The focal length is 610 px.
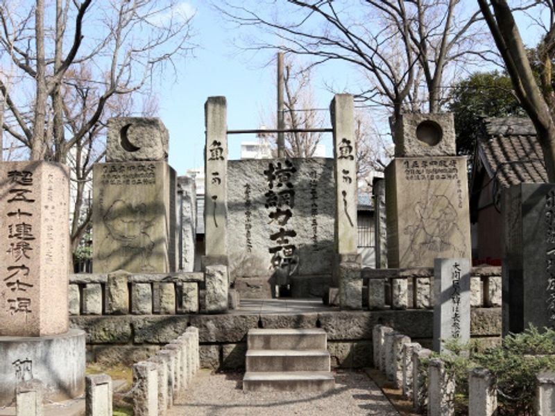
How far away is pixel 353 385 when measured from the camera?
813 cm

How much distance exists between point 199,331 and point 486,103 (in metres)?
20.2

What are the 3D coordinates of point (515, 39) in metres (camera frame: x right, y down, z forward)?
(3.26, -2.31, 8.34)

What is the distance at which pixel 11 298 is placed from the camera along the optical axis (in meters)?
6.98

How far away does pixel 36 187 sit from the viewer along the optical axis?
23.1 feet

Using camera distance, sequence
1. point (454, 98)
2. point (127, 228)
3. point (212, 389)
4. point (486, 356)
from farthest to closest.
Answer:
point (454, 98)
point (127, 228)
point (212, 389)
point (486, 356)

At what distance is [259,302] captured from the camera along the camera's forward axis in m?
12.3

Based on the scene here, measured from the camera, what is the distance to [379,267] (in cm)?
1480

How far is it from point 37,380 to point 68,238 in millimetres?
2476

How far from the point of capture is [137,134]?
36.7 ft

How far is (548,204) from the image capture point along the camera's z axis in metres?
7.38

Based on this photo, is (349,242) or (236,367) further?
(349,242)

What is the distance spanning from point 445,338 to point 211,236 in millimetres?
5569

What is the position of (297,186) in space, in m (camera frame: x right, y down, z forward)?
(0.46, -0.50, 14.04)

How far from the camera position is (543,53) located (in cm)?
1086

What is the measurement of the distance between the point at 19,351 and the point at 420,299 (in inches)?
231

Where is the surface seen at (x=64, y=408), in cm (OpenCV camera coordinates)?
(-227, 213, 650)

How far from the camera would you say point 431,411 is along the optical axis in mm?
6086

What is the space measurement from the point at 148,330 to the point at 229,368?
138cm

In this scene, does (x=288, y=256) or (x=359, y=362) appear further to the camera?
(x=288, y=256)

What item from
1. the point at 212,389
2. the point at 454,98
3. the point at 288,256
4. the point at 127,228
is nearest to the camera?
the point at 212,389

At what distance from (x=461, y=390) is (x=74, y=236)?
1679cm
